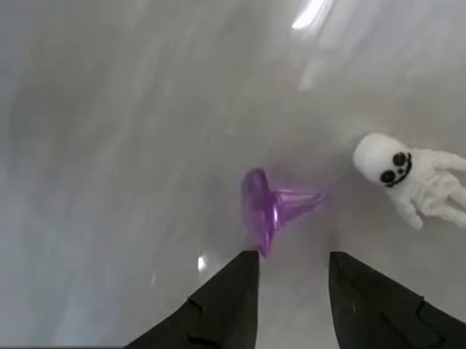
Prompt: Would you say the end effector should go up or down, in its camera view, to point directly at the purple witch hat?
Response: up

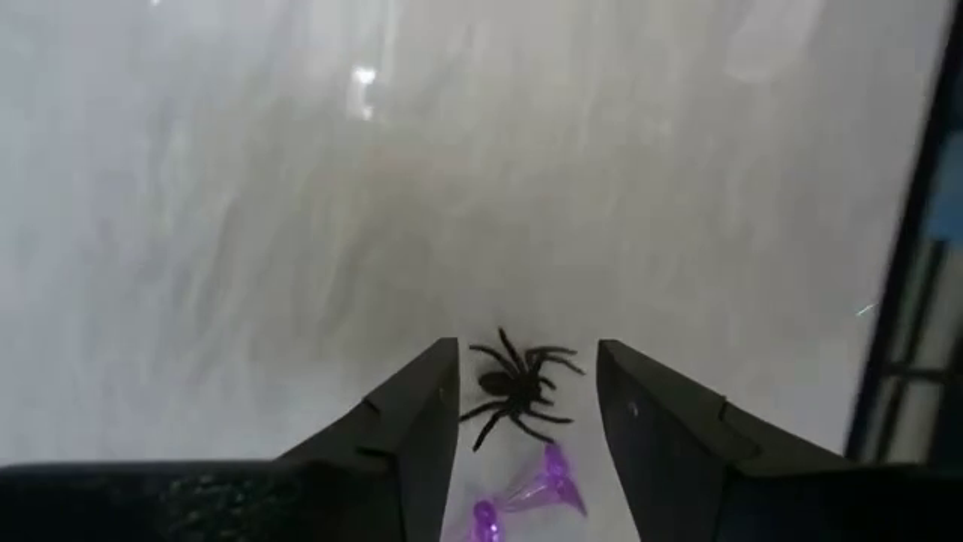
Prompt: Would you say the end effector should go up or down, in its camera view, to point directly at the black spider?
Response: down

